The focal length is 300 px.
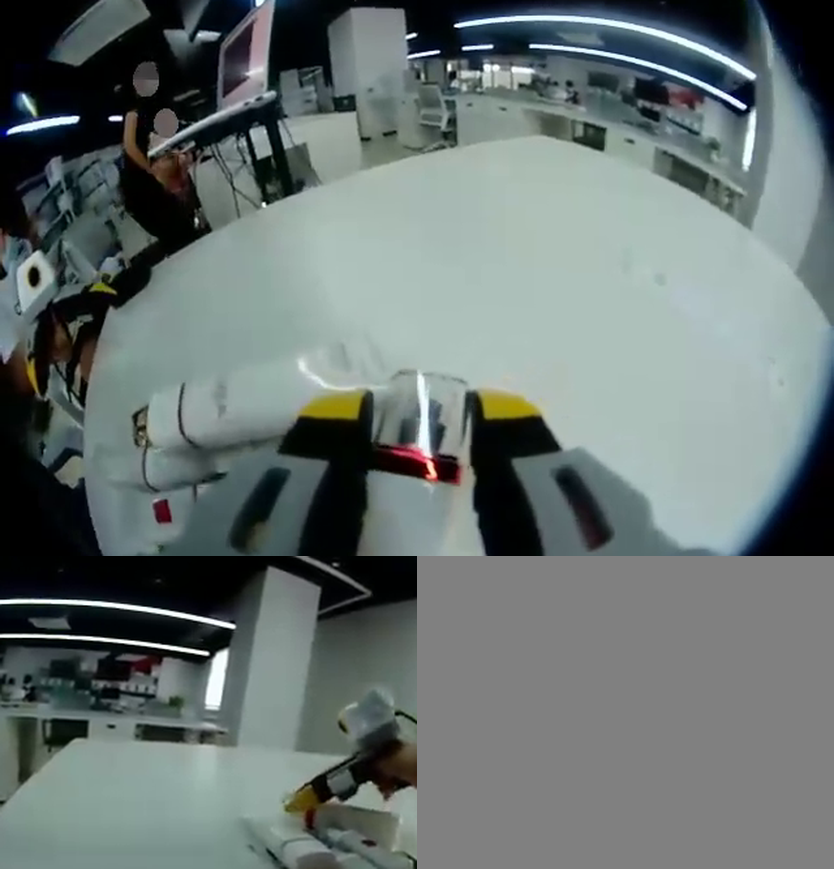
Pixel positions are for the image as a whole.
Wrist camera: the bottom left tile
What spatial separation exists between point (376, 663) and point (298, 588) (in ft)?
4.230

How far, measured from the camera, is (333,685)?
3.666 meters

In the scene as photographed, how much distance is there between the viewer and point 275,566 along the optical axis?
3173mm

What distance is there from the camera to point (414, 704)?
2435mm

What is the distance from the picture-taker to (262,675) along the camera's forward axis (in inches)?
128.45

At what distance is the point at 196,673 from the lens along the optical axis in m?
5.478

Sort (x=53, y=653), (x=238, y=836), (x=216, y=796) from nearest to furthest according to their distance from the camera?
1. (x=238, y=836)
2. (x=216, y=796)
3. (x=53, y=653)

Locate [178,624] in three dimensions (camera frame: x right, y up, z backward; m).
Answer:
(-0.626, 1.627, -5.397)

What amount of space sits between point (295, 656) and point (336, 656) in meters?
0.776

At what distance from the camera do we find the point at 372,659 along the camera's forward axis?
3.071 m

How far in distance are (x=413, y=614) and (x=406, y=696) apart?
0.953m

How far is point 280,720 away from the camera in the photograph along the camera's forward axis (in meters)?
3.393

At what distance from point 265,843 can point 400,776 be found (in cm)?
19.0

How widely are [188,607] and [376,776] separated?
492.6 centimetres

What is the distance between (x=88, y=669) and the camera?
499.1 cm

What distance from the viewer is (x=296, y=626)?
10.833 feet

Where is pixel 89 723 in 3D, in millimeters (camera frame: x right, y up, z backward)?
(-948, -45, -2230)

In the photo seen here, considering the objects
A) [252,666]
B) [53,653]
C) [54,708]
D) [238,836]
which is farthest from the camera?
[53,653]

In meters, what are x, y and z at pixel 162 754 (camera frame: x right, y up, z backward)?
(-0.132, -0.113, -0.841)

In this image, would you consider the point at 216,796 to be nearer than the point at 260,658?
Yes

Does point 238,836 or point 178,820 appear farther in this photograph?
point 178,820

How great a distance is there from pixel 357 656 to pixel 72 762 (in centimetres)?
352.5

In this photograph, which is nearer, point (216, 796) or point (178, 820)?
point (178, 820)
